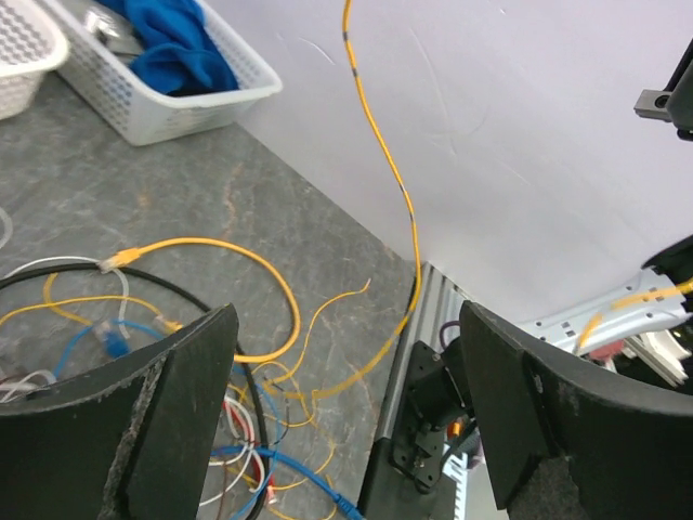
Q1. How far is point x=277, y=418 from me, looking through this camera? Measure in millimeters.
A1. Maybe 418 mm.

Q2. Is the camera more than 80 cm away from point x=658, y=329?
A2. No.

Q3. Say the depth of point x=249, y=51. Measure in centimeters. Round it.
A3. That's 63 cm.

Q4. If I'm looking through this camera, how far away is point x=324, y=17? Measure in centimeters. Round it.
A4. The camera is 62 cm from point x=324, y=17.

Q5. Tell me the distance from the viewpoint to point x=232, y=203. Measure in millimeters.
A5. Somewhere near 569 mm.

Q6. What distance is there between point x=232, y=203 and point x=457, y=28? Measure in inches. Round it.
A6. ~15 in

